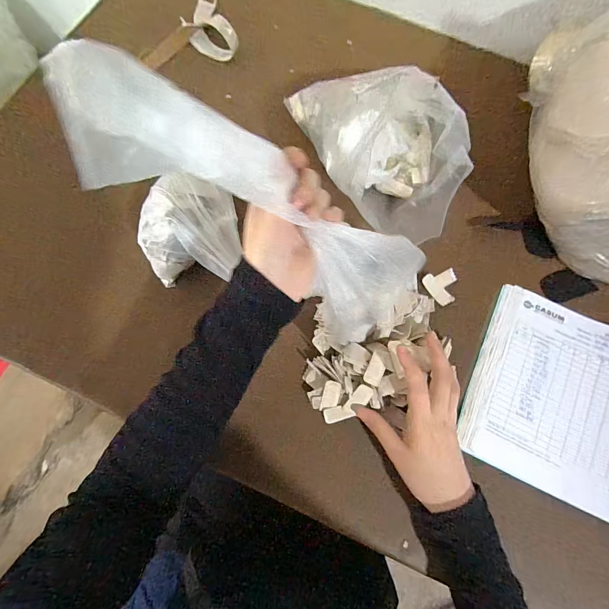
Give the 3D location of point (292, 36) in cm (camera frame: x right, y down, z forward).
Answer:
(-1.9, -40.4, 51.9)

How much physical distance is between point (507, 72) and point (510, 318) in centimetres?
36.9

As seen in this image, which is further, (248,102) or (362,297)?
(248,102)

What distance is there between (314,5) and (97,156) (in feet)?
1.58

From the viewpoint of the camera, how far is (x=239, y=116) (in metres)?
0.48

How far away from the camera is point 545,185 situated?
1.240 feet

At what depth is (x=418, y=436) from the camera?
1.092 ft

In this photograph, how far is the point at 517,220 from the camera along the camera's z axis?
45.3 centimetres

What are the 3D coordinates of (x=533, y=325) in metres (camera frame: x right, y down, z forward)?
(0.276, 0.026, 0.415)

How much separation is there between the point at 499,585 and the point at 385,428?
16.8cm

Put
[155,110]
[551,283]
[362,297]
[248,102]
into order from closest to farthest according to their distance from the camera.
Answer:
1. [155,110]
2. [362,297]
3. [551,283]
4. [248,102]

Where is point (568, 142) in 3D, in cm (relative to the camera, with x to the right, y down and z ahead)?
(27.1, -16.7, 35.4)

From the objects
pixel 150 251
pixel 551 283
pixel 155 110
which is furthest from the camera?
pixel 551 283

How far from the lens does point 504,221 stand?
459 mm

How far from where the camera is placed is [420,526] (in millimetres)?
355

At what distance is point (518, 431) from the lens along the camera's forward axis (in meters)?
0.38

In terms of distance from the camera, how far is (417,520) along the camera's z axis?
356 mm

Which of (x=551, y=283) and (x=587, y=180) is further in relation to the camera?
(x=551, y=283)

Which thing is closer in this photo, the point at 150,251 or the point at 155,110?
the point at 155,110

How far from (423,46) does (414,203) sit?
29.5cm

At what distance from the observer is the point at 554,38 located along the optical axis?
1.455ft

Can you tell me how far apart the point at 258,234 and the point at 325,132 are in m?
0.19

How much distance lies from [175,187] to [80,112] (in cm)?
15.6
